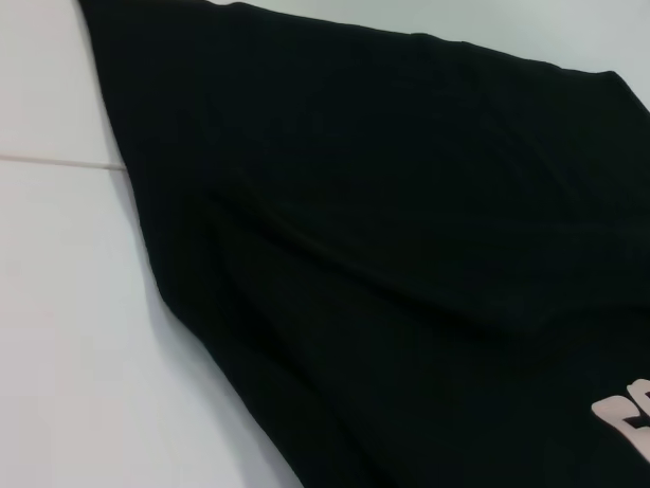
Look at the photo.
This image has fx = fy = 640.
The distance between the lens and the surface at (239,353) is 257 mm.
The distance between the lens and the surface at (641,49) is 800 mm.
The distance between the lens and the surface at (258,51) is 426 mm.
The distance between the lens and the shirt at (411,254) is 338 mm.
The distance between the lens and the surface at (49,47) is 357 mm.
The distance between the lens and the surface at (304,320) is 276 mm.
